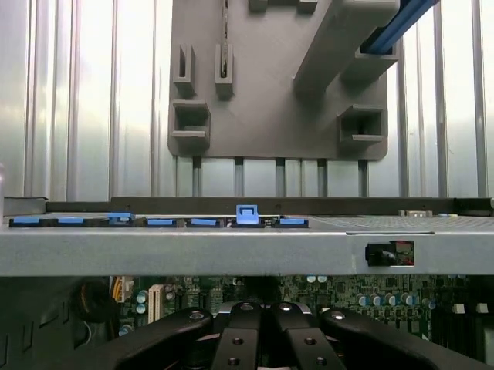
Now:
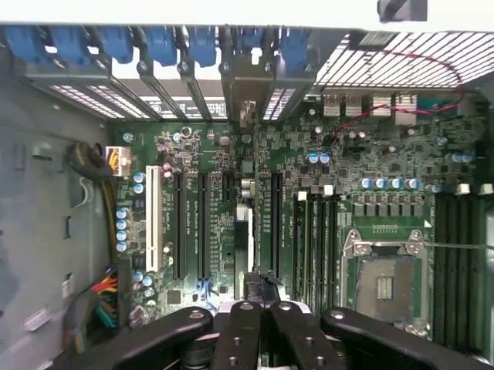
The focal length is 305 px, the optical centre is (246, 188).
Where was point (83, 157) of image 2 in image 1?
[88, 302]
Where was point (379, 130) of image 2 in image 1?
hidden
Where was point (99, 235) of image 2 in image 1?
hidden
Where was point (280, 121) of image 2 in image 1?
hidden
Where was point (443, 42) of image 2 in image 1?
hidden
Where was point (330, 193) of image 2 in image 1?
hidden
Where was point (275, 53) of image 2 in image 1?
hidden
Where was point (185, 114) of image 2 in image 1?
hidden
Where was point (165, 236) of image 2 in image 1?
hidden
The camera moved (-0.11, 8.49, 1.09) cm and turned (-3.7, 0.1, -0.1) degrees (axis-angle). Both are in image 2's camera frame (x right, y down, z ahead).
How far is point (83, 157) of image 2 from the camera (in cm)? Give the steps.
Same point in image 1: (88, 302)
Lens distortion: small
Corrected for the turn = (88, 302) rotated by (3.7, -0.1, 0.1) degrees = (91, 280)
Parallax in y = 280 − 157 = 123 px
Pixels from centre = 280 − 188 = 92 px
Depth = (focal length × move down − pixels from centre × move ahead) ÷ parallax = (305 × 8.49 − 92 × 1.09) ÷ 123 = (2589.45 − 100.28) ÷ 123 = 2489.17 ÷ 123 = 20.2 cm
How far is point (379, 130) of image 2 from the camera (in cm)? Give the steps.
Same point in image 1: hidden, so can't triangulate
Estimated depth ≈ 26.2 cm
